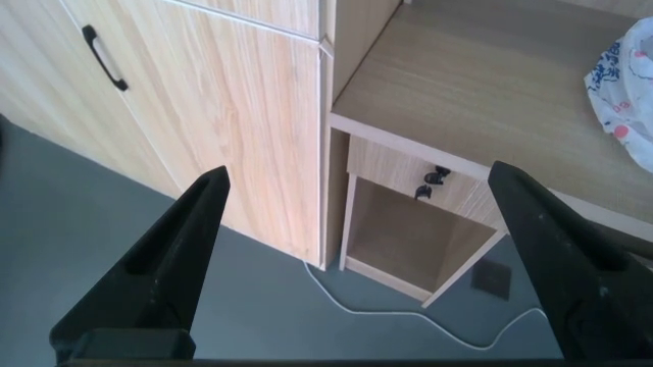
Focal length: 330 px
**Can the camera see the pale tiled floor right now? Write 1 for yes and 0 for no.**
0

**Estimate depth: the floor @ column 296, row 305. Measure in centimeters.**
100.5 cm

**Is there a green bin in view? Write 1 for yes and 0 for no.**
0

